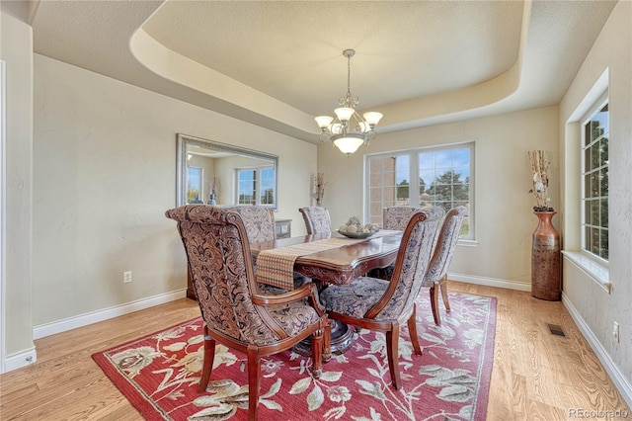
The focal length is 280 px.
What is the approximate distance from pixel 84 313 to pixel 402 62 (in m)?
3.97

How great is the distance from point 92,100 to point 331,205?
3.71 metres

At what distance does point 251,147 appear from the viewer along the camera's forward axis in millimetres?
4160

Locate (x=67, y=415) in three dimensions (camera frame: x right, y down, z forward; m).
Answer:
(-1.30, 1.07, 1.48)

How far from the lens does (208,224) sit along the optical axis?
1243 millimetres

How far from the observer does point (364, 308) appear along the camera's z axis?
5.71 feet

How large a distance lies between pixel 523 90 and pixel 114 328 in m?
4.70

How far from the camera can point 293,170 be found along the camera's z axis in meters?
4.97

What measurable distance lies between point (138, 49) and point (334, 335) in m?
2.87

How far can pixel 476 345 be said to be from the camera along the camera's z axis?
2.21 meters

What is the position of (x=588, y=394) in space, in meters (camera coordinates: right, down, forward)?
(1.57, 1.06, 1.63)

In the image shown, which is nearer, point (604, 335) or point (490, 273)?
point (604, 335)

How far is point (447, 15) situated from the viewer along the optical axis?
2229 millimetres

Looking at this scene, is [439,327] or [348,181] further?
[348,181]

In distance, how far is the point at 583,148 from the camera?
2947mm

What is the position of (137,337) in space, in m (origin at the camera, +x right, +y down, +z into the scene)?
(-1.47, 1.05, 2.34)

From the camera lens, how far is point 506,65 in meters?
3.05

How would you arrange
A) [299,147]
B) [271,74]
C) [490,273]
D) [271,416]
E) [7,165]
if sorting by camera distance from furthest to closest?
[299,147] > [490,273] > [271,74] > [7,165] > [271,416]

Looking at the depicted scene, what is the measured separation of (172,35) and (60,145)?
138 centimetres

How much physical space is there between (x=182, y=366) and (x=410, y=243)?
5.59 feet

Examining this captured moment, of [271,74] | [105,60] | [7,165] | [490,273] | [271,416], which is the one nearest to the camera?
[271,416]

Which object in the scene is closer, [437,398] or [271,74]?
[437,398]

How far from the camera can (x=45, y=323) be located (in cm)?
241
